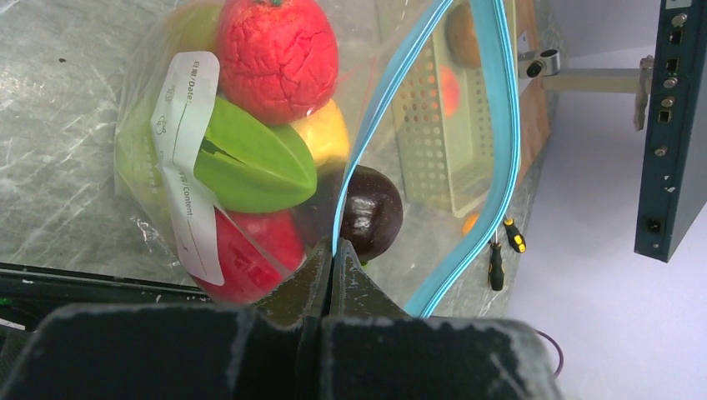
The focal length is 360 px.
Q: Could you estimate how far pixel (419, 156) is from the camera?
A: 46.7 centimeters
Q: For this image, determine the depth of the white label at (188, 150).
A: 18.1 centimeters
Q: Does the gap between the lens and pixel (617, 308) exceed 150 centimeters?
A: No
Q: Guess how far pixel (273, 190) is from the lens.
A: 18.5 centimeters
